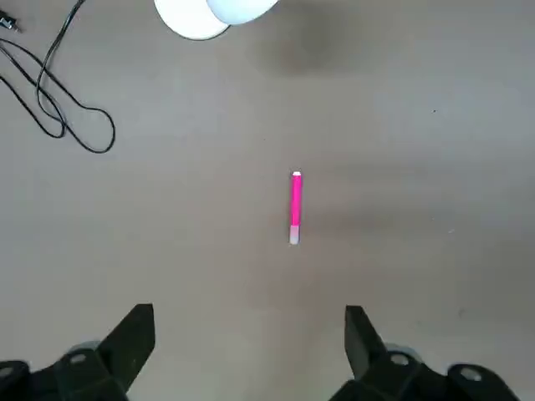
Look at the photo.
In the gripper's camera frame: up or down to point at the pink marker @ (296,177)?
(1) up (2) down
1
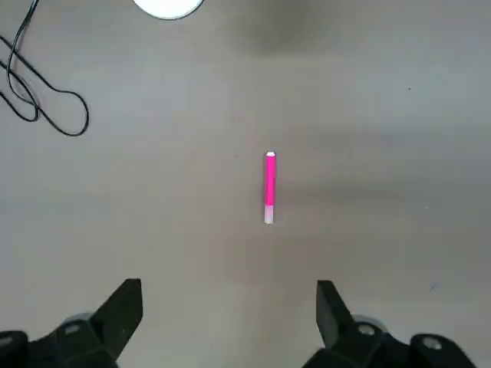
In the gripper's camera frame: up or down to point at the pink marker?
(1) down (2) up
2
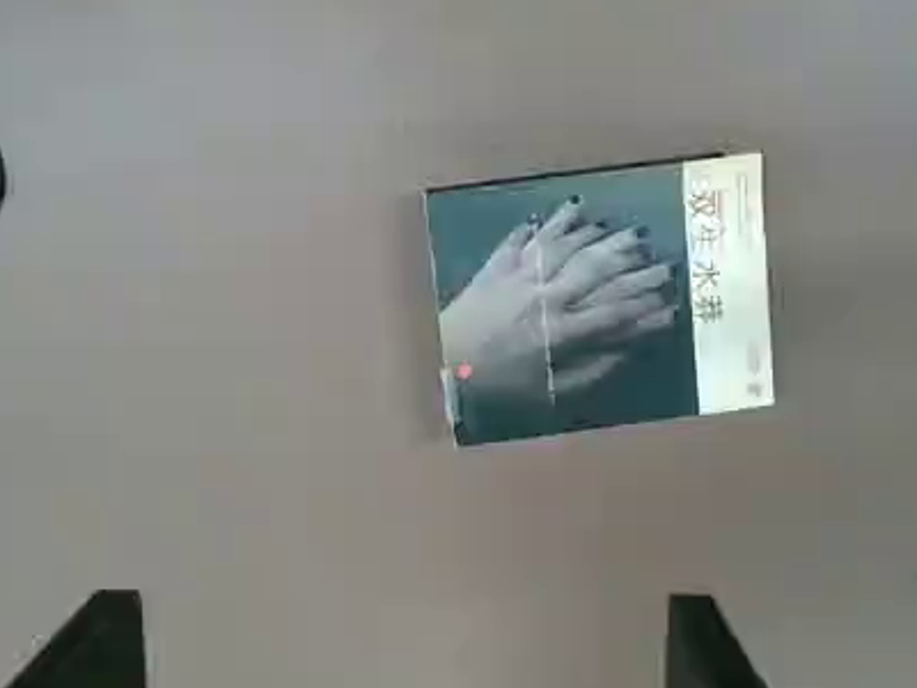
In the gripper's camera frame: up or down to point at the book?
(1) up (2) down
1
